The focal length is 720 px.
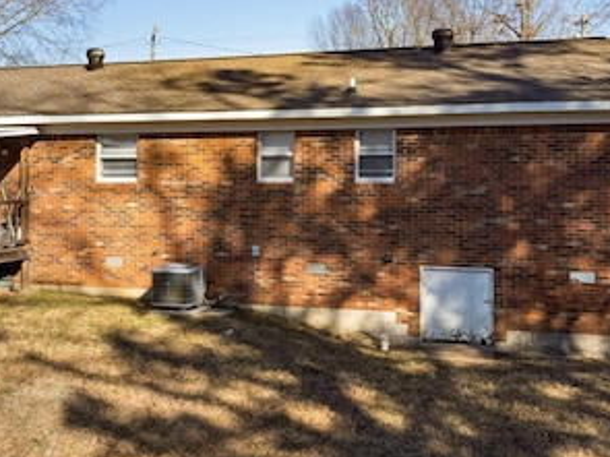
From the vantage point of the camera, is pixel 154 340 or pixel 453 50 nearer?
pixel 154 340

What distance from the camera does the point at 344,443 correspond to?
782 centimetres

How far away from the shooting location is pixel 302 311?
12104 mm

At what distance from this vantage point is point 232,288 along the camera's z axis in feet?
40.4

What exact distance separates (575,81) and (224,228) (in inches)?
245

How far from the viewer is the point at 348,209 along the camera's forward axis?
12.0 meters

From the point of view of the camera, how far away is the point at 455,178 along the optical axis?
11656mm

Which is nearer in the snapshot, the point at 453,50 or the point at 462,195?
the point at 462,195

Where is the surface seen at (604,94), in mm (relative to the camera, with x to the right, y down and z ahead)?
(4401, -2003, 11274)

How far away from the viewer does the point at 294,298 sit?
12.1m

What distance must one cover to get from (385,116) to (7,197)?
7111 mm

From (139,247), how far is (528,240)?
253 inches

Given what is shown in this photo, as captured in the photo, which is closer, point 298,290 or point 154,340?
point 154,340

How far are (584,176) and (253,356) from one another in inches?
223

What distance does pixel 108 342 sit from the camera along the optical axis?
10.0 m

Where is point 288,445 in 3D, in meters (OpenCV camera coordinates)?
(-0.19, 2.31, 7.69)

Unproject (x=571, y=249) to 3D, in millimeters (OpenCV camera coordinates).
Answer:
(3977, 308, 11427)

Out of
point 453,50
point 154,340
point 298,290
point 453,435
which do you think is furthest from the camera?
point 453,50

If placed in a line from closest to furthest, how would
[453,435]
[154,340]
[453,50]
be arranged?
[453,435]
[154,340]
[453,50]

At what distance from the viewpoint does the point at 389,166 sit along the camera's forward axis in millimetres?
11919

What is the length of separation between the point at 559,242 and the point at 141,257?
22.4ft

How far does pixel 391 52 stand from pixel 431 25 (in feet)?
91.8

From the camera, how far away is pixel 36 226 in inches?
509
